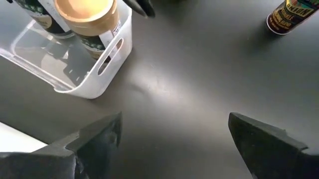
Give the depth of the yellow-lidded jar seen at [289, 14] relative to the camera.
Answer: 265 mm.
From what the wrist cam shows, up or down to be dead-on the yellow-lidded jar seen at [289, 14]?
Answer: Up.
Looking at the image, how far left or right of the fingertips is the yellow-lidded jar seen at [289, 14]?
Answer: Right: 200 mm.
